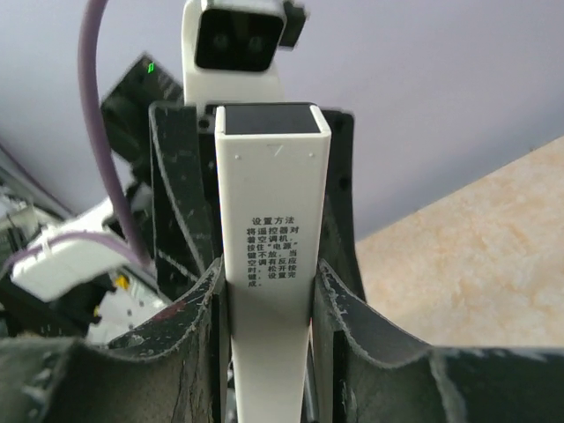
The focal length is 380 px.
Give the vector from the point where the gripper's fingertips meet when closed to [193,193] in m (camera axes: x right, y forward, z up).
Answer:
(-0.038, 0.027, 0.030)

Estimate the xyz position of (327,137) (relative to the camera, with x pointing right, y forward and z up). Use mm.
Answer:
(11, 94, 18)

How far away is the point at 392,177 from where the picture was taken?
74.8cm

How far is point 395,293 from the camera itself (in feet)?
2.080

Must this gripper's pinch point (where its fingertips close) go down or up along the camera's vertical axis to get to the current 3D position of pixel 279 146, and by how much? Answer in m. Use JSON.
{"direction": "up", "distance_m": 0.037}

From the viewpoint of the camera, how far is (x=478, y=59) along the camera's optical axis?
62.2cm

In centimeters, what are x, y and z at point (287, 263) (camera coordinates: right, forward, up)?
(0.2, 11.4, -1.6)

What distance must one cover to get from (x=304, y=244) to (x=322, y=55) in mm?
561

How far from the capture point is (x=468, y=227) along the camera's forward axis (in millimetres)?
636

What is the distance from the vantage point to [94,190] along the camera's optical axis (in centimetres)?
72.9

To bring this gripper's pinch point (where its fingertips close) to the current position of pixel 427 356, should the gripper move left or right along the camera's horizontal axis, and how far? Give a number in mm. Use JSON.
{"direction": "right", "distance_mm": 16}

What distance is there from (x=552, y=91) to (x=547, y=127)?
0.070 metres

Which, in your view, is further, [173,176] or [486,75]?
[486,75]

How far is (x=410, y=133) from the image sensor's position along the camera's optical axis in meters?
0.695

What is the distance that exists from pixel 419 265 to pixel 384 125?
254 mm

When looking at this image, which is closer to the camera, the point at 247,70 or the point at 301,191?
the point at 301,191

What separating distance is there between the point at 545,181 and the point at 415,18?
0.333m

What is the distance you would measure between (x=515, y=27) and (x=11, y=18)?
764 millimetres

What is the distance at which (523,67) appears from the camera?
0.634 m

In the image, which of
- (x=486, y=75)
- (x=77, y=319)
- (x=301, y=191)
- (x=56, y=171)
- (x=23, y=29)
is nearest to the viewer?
(x=301, y=191)

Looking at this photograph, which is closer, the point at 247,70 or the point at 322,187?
the point at 322,187

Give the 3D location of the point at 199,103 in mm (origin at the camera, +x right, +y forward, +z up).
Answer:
(-45, 210, 59)

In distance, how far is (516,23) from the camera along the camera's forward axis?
59.2cm

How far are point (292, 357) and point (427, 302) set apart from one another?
507 mm

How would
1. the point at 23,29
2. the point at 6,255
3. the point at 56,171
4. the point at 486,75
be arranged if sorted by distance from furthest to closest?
the point at 6,255 > the point at 56,171 > the point at 486,75 > the point at 23,29

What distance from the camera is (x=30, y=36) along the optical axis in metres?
0.567

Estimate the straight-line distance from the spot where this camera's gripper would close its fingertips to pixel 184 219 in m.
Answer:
0.049
